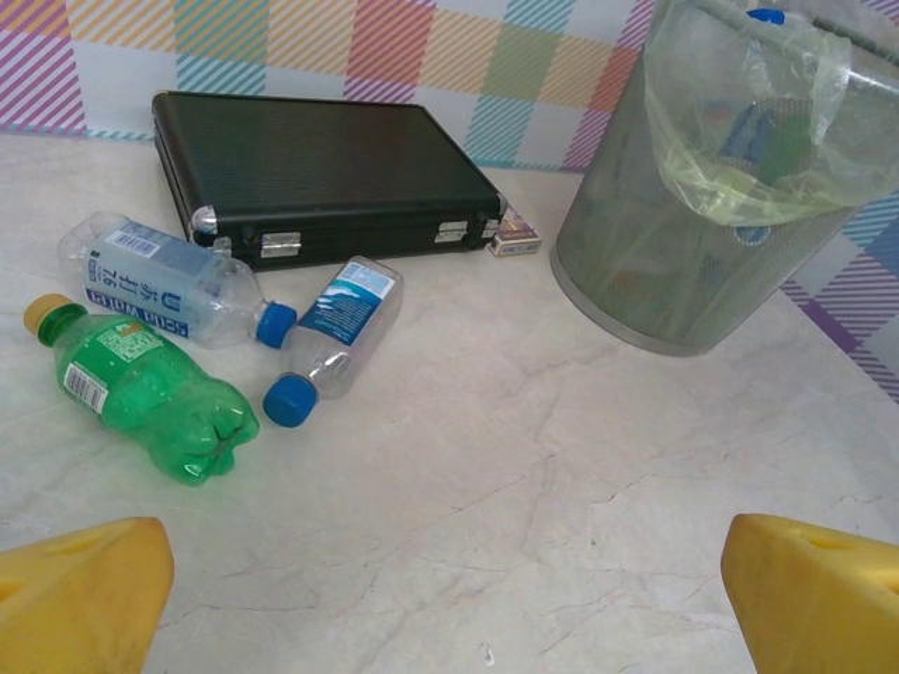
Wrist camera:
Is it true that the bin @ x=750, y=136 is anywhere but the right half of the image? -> no
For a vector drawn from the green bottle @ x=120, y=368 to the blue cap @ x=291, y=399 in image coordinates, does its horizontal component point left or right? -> right
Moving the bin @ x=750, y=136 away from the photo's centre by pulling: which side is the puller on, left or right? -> right
